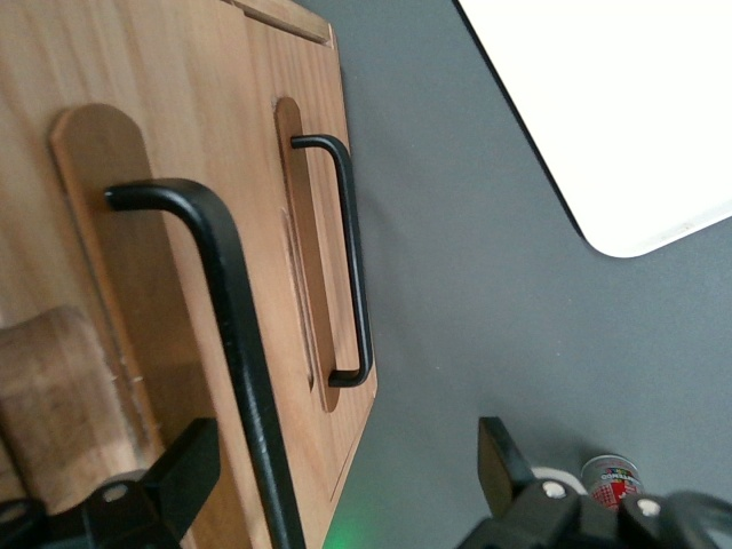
- Okay, the surface at (323, 68) versus the surface at (37, 404): which one's closer to the camera?
= surface at (37, 404)
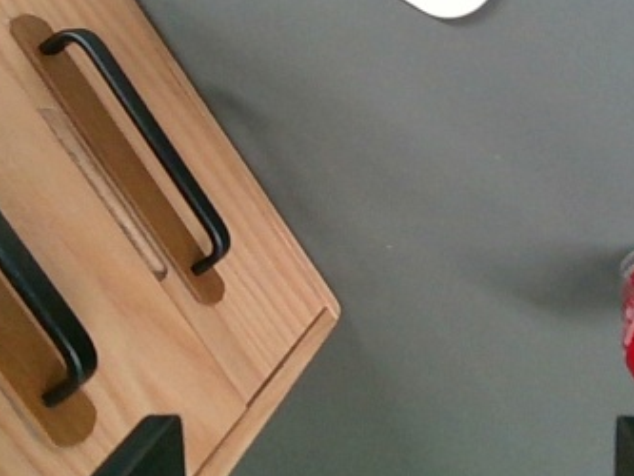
- Okay, the surface at (92, 257) versus the surface at (362, 31): which one's closer to the camera?
= surface at (92, 257)
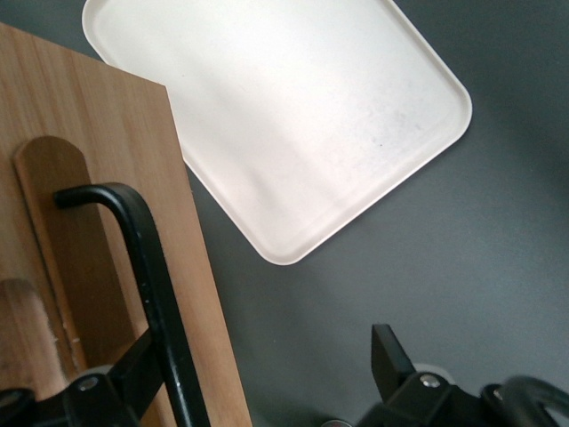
- Okay, the surface at (36, 269) versus the surface at (308, 334): which one's closer to the camera?
= surface at (36, 269)
